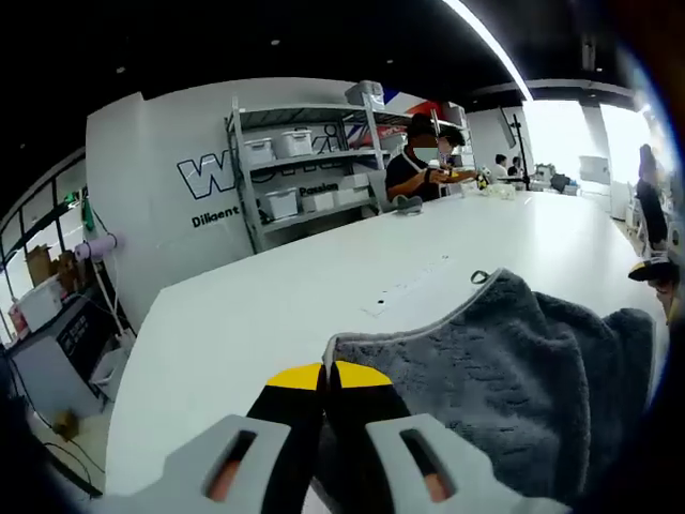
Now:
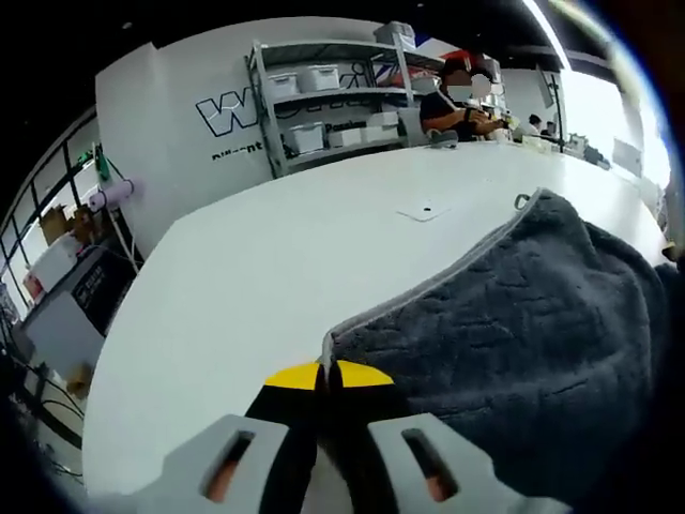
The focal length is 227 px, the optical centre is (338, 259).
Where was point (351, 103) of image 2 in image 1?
[324, 166]
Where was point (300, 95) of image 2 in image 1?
[274, 162]
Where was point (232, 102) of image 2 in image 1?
[212, 164]
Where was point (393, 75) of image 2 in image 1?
[363, 135]
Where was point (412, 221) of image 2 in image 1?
[370, 313]
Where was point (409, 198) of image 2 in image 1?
[370, 286]
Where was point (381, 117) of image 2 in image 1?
[352, 179]
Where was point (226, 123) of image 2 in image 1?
[205, 186]
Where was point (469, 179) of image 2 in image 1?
[428, 254]
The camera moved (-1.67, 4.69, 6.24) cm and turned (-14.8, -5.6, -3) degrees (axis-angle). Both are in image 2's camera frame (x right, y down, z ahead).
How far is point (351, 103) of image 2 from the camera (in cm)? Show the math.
Same point in image 1: (324, 166)
Lens distortion: too large to triangulate
Estimated depth: about 260.6 cm
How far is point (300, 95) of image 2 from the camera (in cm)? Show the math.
Same point in image 1: (274, 162)
Lens distortion: too large to triangulate
Estimated depth: about 164.5 cm
